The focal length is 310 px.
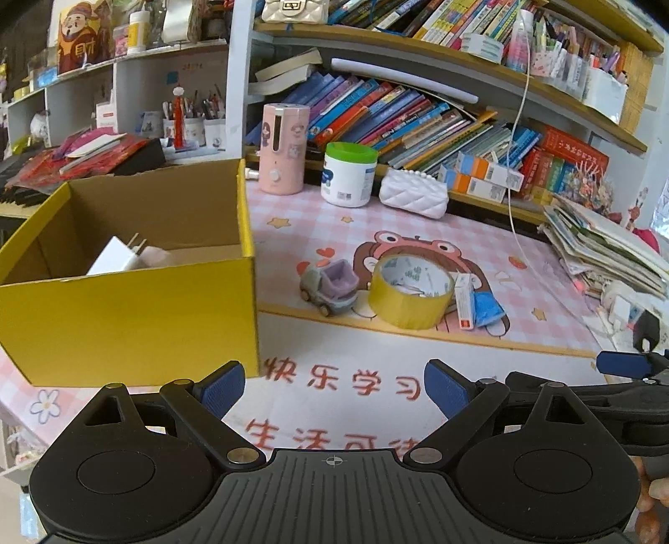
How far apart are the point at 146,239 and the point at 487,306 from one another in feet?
1.42

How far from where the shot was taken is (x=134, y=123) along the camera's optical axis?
67.0cm

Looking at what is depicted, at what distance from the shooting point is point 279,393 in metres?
0.24

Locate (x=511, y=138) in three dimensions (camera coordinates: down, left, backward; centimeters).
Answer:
(-32.9, -38.3, -54.9)

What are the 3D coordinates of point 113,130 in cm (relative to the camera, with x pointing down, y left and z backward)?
(-44.5, 62.6, -62.9)

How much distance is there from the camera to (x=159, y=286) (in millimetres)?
166

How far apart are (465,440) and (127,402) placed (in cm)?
9.3

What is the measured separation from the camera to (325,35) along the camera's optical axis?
47.3 cm

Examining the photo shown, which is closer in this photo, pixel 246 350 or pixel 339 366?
pixel 246 350

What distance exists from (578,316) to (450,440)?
1.562 feet

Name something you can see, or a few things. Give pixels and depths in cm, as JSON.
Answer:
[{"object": "white plug adapter", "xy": [114, 256], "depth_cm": 19.7}]

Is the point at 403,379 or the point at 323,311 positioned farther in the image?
the point at 323,311

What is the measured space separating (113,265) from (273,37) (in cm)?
64.8

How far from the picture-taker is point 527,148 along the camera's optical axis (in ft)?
1.82

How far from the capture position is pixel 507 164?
0.58 m

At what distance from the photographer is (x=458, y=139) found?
583 millimetres

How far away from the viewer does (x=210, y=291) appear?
18.1 centimetres

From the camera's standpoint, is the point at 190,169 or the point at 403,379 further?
the point at 190,169
